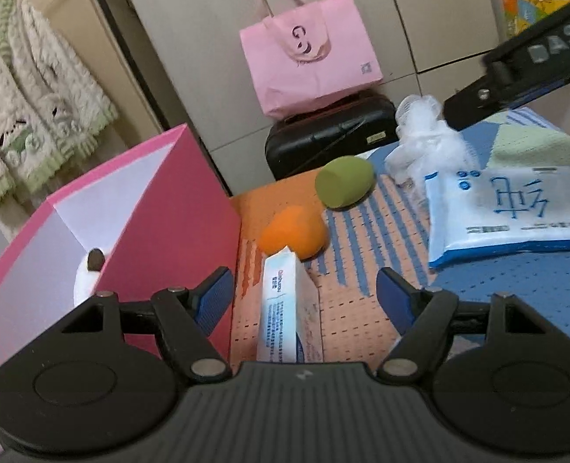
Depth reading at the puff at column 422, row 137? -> 9.0 inches from the camera.
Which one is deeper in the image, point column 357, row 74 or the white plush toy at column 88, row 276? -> Point column 357, row 74 is further.
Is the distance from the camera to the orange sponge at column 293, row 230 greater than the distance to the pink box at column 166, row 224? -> Yes
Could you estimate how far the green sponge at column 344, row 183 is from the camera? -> Roughly 10.0 inches from the viewpoint.
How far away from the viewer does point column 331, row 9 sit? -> The depth is 26.1 inches.
